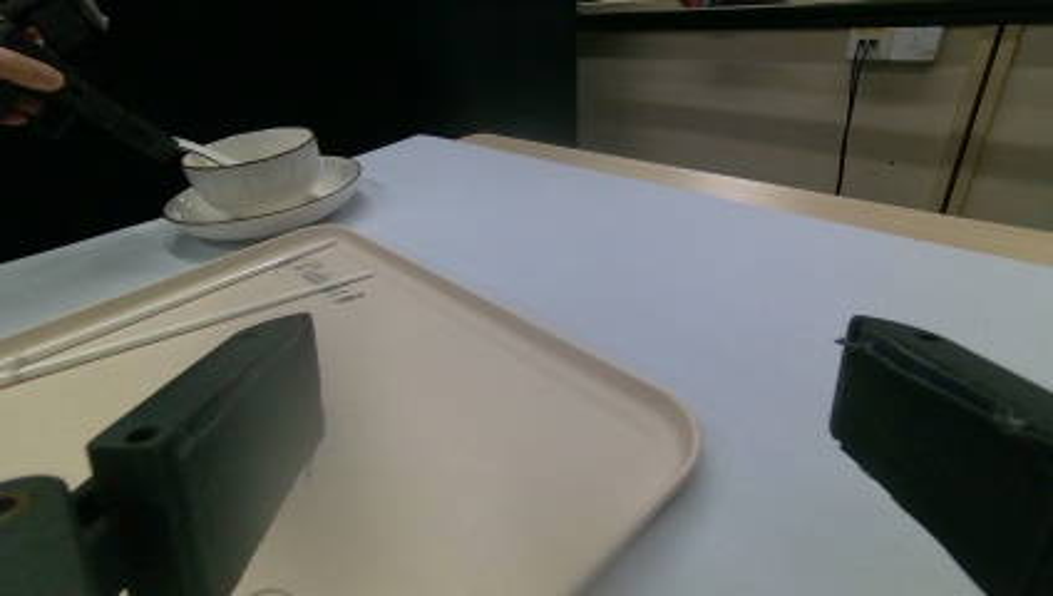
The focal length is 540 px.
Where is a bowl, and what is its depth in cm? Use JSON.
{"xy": [257, 187], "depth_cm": 45.2}
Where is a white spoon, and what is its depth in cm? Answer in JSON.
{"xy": [187, 145], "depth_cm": 47.1}
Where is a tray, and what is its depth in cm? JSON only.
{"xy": [505, 453], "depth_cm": 23.4}
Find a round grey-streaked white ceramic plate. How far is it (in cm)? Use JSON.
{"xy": [209, 224], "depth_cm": 44.9}
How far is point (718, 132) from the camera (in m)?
1.542
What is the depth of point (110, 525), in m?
0.056
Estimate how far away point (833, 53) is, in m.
1.281
